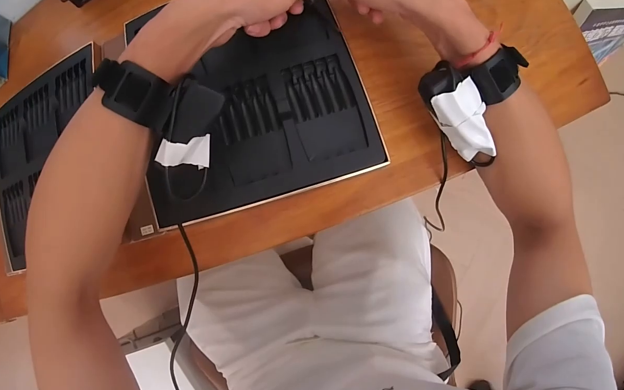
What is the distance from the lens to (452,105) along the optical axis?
8.53 inches

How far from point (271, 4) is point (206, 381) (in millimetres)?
634

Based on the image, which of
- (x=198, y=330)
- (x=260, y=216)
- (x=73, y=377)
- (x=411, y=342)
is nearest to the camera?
(x=73, y=377)

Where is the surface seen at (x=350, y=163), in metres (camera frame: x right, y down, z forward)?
(0.034, -0.027, 0.278)

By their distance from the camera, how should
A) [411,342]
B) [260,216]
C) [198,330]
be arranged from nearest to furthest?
1. [260,216]
2. [411,342]
3. [198,330]

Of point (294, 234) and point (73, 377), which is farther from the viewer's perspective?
point (294, 234)

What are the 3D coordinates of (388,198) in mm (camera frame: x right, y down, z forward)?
(72, 4, 298)

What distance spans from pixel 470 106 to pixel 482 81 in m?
0.025

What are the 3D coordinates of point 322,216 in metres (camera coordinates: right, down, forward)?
(0.010, 0.020, 0.296)

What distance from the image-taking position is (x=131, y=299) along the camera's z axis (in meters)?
1.194

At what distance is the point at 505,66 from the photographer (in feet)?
0.666

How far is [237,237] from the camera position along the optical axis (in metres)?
0.290

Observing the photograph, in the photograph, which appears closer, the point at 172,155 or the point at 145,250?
the point at 172,155

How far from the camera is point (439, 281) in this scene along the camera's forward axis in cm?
55.1

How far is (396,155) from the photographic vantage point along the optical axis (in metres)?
0.295

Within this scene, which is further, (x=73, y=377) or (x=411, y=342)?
(x=411, y=342)

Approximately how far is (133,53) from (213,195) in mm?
146

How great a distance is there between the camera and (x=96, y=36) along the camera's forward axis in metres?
0.310

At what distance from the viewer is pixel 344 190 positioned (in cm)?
29.4

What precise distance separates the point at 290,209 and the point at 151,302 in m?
1.222

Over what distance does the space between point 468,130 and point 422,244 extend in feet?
1.116

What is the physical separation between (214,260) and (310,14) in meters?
0.258

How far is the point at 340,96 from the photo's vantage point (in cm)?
28.6
